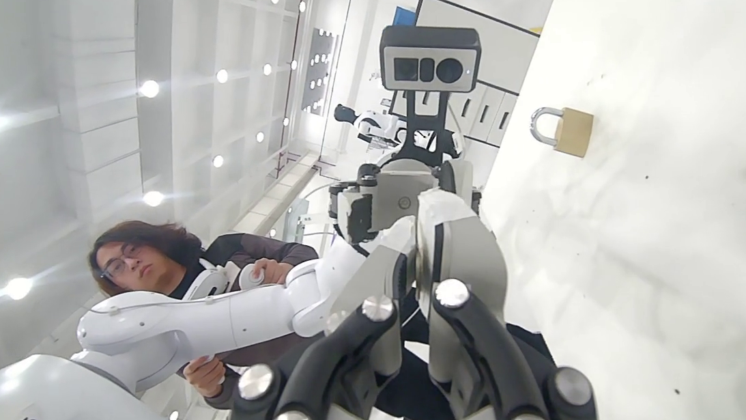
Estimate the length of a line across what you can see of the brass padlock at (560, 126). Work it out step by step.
Actual span ≈ 4.3 cm
Endpoints: (554, 148), (566, 107)
Apparent span = √((566 − 554)² + (148 − 107)²) = 43 px
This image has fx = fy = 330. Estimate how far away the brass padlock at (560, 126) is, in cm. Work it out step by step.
Depth = focal length × actual span / apparent span = 330 × 4.3 / 43 = 33.0 cm
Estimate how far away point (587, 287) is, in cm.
28.2
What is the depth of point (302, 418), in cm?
6.1
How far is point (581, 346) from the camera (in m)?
0.272
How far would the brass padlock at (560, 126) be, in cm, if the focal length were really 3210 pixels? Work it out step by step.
Depth = focal length × actual span / apparent span = 3210 × 4.3 / 43 = 321.0 cm
